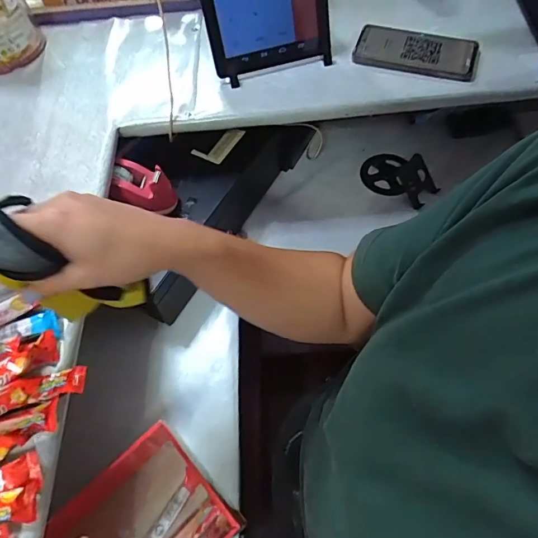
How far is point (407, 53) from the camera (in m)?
0.591
